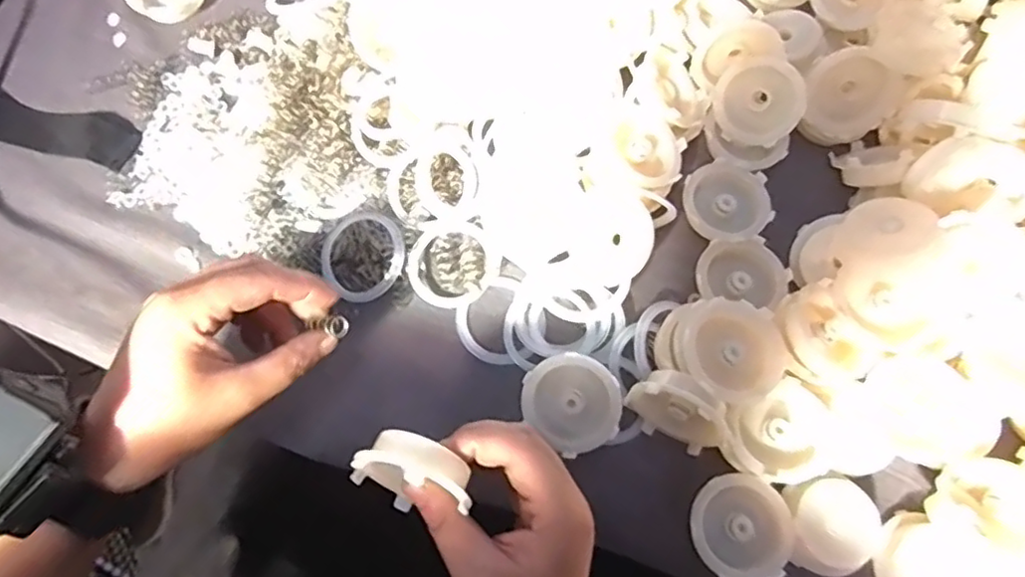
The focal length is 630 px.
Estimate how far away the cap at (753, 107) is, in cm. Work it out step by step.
Opposite edges: (711, 100), (806, 100)
Actual size ≈ 6.0 cm
Size in pixels = 806 - 711 = 95 px
Depth = focal length * actual size / size in pixels = 630 * 6.0 / 95 = 39.8 cm
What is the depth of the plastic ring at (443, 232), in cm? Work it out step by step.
Opposite edges: (406, 266), (499, 266)
Actual size ≈ 5.7 cm
Size in pixels = 499 - 406 = 93 px
Depth = focal length * actual size / size in pixels = 630 * 5.7 / 93 = 38.6 cm
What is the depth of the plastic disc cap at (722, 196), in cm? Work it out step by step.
Opposite edges: (682, 202), (771, 202)
Actual size ≈ 5.7 cm
Size in pixels = 771 - 682 = 89 px
Depth = focal length * actual size / size in pixels = 630 * 5.7 / 89 = 40.3 cm
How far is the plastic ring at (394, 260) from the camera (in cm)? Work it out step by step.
Opposite edges: (363, 211), (363, 303)
Actual size ≈ 5.6 cm
Size in pixels = 303 - 211 = 92 px
Depth = focal length * actual size / size in pixels = 630 * 5.6 / 92 = 38.3 cm
